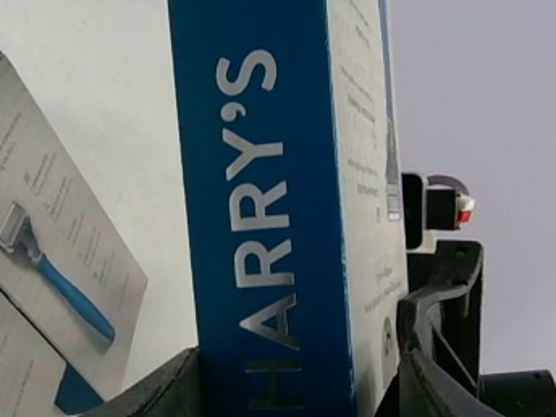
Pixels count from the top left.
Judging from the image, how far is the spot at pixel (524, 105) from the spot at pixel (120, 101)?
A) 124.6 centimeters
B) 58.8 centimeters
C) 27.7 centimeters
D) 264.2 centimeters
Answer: B) 58.8 centimeters
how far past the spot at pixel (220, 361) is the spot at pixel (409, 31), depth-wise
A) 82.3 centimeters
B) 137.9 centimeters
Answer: A) 82.3 centimeters
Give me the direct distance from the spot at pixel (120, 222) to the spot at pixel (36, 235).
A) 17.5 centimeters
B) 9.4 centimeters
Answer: A) 17.5 centimeters
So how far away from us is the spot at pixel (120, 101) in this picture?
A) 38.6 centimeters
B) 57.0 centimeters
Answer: B) 57.0 centimeters
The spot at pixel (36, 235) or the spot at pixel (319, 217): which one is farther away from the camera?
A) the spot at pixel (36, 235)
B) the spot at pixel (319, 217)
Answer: A) the spot at pixel (36, 235)
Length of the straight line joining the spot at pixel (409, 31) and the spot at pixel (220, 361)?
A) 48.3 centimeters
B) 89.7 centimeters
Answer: B) 89.7 centimeters
